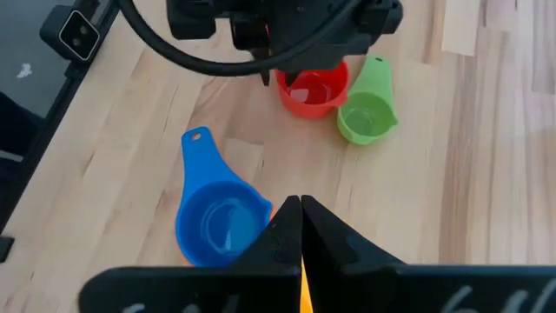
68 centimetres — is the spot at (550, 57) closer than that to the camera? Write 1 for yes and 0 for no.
1
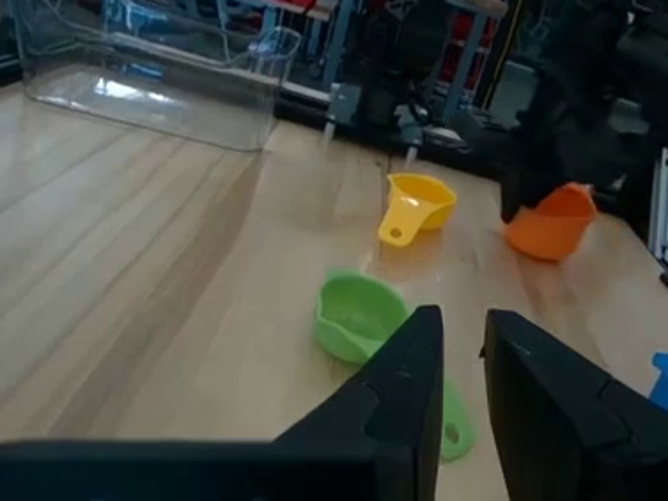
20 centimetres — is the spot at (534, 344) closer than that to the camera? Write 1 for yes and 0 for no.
1
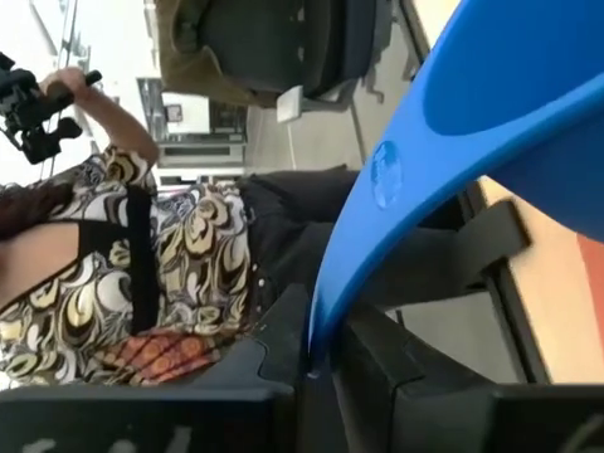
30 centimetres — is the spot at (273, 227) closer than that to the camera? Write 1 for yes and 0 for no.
0
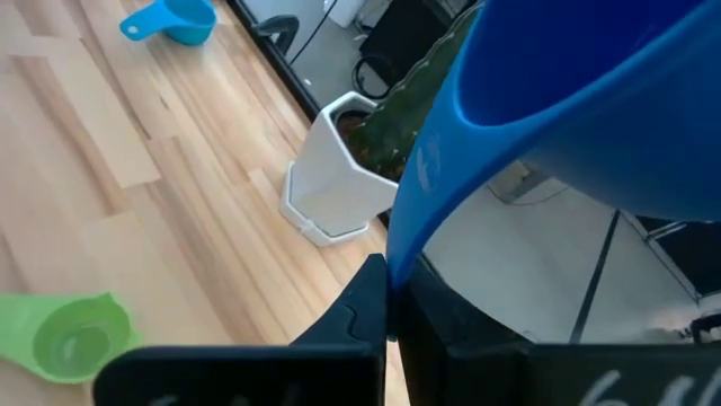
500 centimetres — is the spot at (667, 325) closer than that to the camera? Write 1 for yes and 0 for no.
1
